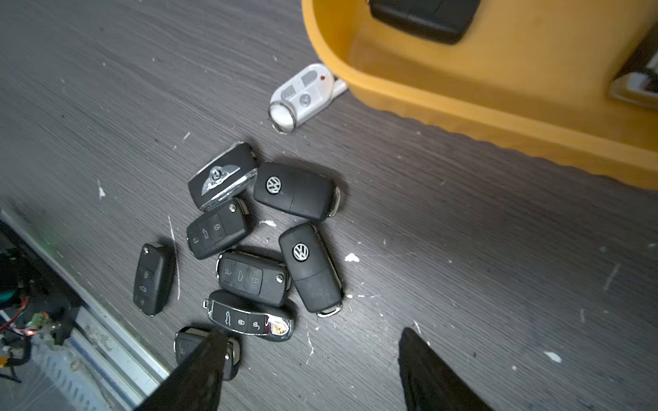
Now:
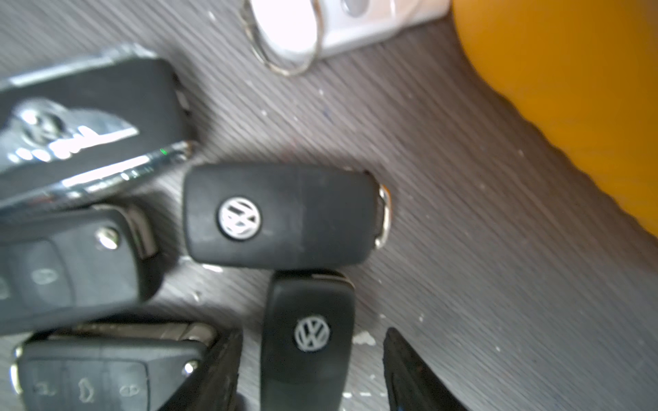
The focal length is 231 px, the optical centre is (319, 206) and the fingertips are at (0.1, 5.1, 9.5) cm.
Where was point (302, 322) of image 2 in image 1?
[296, 246]
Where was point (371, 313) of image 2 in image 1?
[352, 241]
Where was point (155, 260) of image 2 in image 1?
[248, 216]
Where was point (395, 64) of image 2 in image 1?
[335, 114]
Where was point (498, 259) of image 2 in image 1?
[426, 198]
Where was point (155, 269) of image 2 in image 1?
[249, 219]
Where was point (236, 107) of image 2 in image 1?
[273, 152]
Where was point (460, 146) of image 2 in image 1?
[378, 140]
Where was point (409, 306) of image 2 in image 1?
[374, 235]
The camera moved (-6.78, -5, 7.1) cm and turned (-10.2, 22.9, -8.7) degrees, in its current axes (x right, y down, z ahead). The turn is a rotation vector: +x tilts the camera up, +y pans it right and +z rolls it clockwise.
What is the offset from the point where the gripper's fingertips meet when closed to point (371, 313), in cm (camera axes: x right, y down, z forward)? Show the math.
Same point in image 1: (352, 241)
Lens distortion: small
Corrected for the turn = (352, 241) rotated by (10.2, -22.9, 8.7) degrees = (256, 197)
Disparity in y = 197 - 313 = -116 px
Pixels from centre = 197 - 206 = -9 px
Depth = (focal length * move down - pixels from centre * move ahead) / disparity = (231 * (-5) - (-9) * 7.1) / (-116) = (-1155 - (-63.9)) / (-116) = -1091.1 / (-116) = 9.4 cm
Right of the camera ≈ 2.2 cm
Down from the camera ≈ 4.1 cm
From the fingertips = (right, down, depth) - fingertips = (2.2, 4.1, 9.4) - (0.1, 5.1, 9.5) = (2.1, -1.0, -0.1) cm
Between the fingers? maybe
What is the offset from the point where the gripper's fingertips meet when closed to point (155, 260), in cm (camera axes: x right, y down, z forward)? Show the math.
Same point in image 1: (248, 216)
Lens distortion: small
Corrected for the turn = (248, 216) rotated by (10.2, -22.9, 8.7) degrees = (126, 149)
Disparity in y = 149 - 260 = -111 px
Pixels from centre = 149 - 206 = -57 px
Depth = (focal length * move down - pixels from centre * move ahead) / disparity = (231 * (-5) - (-57) * 7.1) / (-111) = (-1155 - (-404.7)) / (-111) = -750.3 / (-111) = 6.8 cm
Right of the camera = (x - centre x) * depth / focal length = (155 - 319) * 6.8 / 231 = -4.8 cm
Down from the camera = (y - centre y) * depth / focal length = (260 - 206) * 6.8 / 231 = 1.6 cm
From the fingertips = (right, down, depth) - fingertips = (-4.8, 1.6, 6.8) - (0.1, 5.1, 9.5) = (-4.9, -3.5, -2.7) cm
Between the fingers? no
